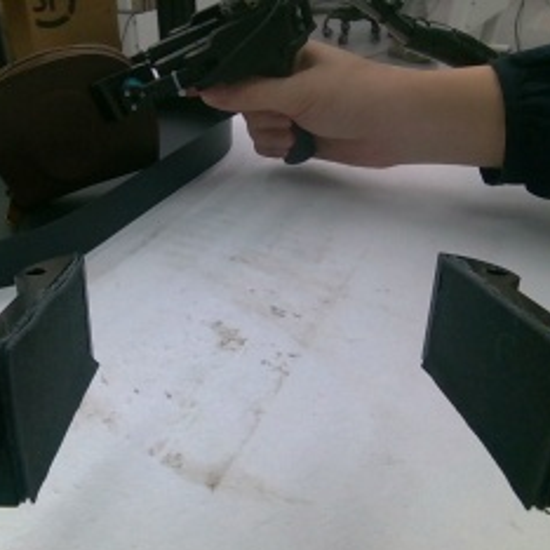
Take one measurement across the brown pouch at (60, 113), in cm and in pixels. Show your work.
Actual size ≈ 8.3 cm
Endpoints: (38, 55), (88, 184)
Size in pixels = sqrt((88 - 38)^2 + (184 - 55)^2) = 138 px
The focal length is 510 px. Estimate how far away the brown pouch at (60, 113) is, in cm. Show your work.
Distance from the camera = focal length * actual size / size in pixels = 510 * 8.3 / 138 = 30.7 cm
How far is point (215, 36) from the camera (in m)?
0.280
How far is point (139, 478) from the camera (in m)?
0.190
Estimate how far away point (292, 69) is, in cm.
31.0
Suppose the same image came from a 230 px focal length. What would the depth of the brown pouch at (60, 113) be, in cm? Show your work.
Distance from the camera = focal length * actual size / size in pixels = 230 * 8.3 / 138 = 13.8 cm
